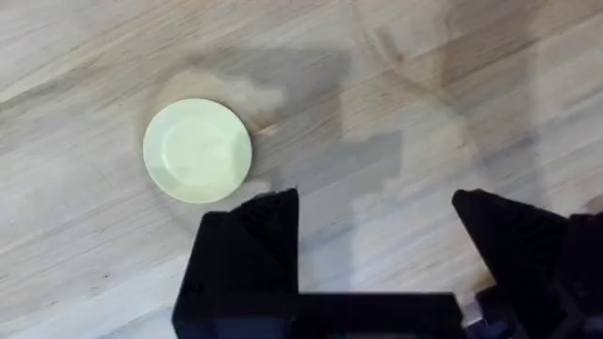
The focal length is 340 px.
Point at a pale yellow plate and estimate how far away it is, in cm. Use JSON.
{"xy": [198, 142], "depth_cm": 37.5}
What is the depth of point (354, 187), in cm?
41.0
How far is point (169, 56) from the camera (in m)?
0.359
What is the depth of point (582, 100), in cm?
42.0
